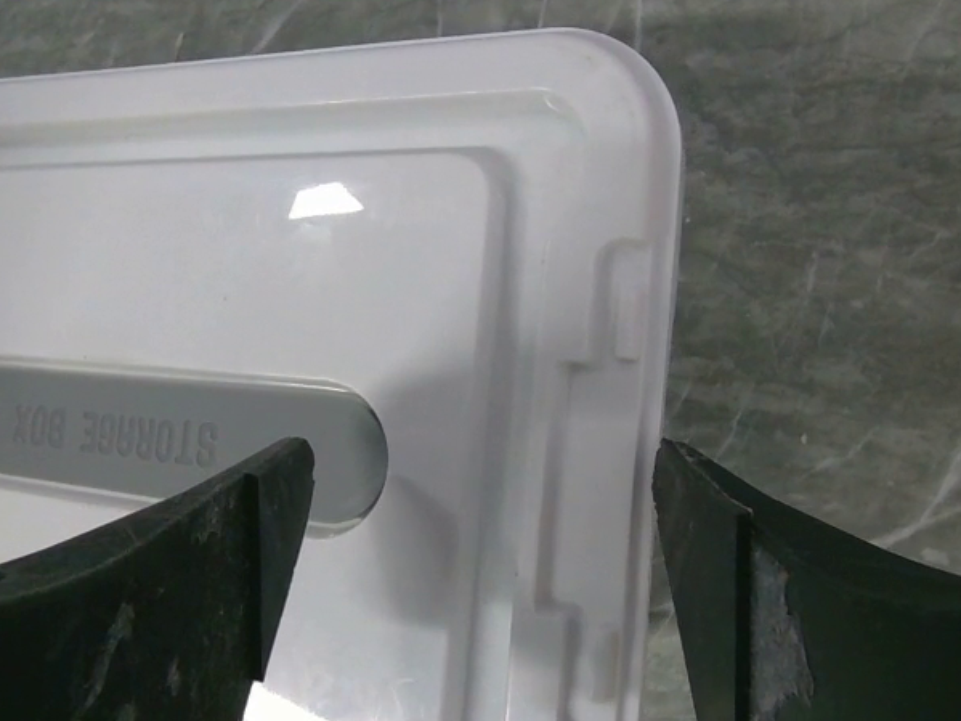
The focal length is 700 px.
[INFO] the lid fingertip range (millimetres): 66
